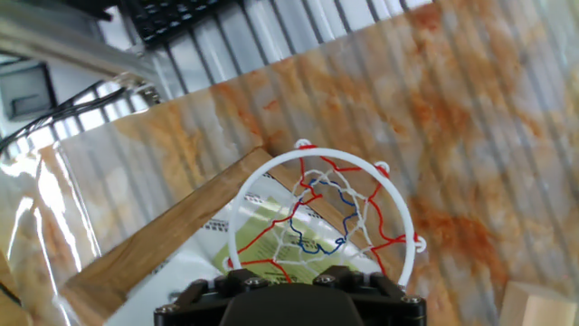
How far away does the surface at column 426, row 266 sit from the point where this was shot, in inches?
About 22.3 inches.

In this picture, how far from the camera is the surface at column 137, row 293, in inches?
About 10.9 inches.

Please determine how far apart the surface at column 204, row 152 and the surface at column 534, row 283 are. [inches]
About 19.2 inches.

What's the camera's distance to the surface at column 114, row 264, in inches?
About 11.2 inches.

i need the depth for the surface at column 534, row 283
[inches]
About 21.9 inches.

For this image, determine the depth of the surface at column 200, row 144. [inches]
About 22.8 inches.

